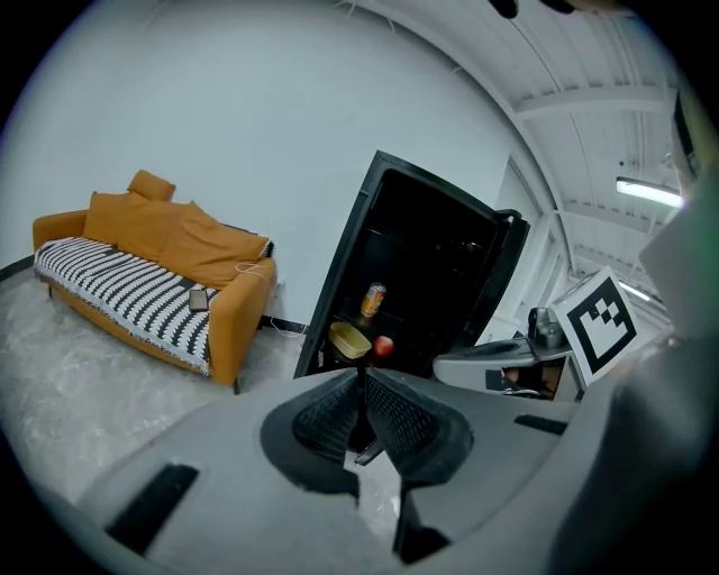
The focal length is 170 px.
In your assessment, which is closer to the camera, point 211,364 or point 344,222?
point 211,364

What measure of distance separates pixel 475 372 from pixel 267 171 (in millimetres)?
1151

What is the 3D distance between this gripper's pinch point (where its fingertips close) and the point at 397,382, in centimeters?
2.9

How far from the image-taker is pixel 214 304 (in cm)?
41.0

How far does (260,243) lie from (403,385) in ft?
3.27

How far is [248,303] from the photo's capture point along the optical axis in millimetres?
577

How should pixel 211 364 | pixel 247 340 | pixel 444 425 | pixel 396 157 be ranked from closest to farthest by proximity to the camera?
pixel 444 425 < pixel 396 157 < pixel 211 364 < pixel 247 340

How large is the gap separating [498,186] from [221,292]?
207.6 cm

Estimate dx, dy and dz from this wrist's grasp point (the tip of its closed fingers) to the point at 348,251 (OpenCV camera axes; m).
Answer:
(-0.033, -0.135, 0.267)

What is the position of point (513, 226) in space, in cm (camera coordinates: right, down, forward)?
(35.8, -14.2, 30.3)

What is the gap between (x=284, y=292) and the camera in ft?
3.58

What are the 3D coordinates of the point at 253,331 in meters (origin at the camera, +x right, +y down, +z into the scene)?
(-0.562, 0.237, 0.796)

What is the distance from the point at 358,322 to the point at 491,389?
0.47 metres

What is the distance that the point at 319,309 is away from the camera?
417mm

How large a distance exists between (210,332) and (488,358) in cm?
67.0

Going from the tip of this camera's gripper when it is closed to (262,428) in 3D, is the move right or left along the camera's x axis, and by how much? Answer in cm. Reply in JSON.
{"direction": "left", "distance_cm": 3.9}

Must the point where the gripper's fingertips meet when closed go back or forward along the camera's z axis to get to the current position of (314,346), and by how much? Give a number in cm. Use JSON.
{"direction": "forward", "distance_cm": 33.5}

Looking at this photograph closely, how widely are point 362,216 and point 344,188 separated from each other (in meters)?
0.70

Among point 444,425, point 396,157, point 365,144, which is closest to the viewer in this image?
point 444,425

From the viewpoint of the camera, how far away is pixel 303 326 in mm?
1233

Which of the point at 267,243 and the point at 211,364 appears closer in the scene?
the point at 211,364

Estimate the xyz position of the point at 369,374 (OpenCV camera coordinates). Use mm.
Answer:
(6, 54, 98)

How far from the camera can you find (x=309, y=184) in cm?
85.5

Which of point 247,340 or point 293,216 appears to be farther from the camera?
point 293,216

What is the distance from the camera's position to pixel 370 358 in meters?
0.61

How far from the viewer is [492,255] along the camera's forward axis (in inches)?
13.83

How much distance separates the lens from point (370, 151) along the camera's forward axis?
0.85 metres
